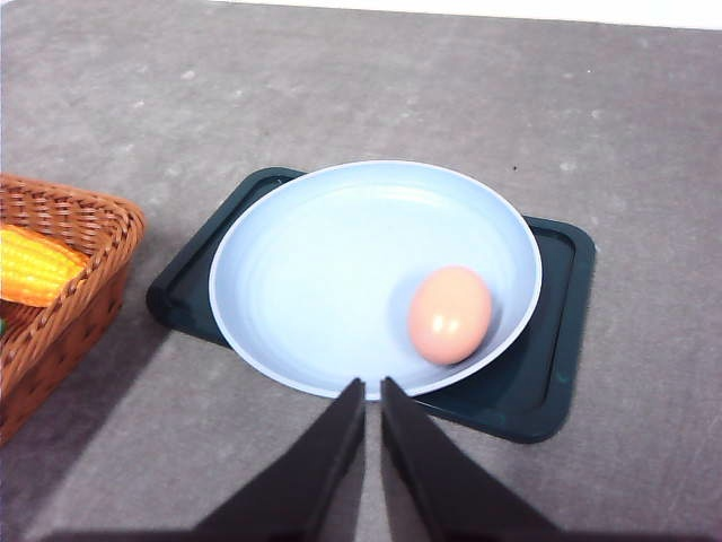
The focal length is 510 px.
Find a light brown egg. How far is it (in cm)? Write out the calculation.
Position in the image: (449, 315)
Opposite edges: (427, 360), (472, 269)
Size in pixels = sqrt((472 - 427)**2 + (360 - 269)**2) = 102 px
Actual size ~ 5.6 cm
Depth = focal length * actual size / size in pixels = 510 * 5.6 / 102 = 28.0 cm
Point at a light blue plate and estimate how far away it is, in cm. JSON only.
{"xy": [327, 260], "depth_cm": 34.4}
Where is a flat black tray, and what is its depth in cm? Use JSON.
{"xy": [553, 373], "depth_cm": 27.5}
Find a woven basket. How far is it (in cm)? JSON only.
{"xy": [68, 221], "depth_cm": 33.2}
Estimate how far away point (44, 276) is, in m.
0.300
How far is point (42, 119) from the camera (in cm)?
51.9
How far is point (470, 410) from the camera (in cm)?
26.6
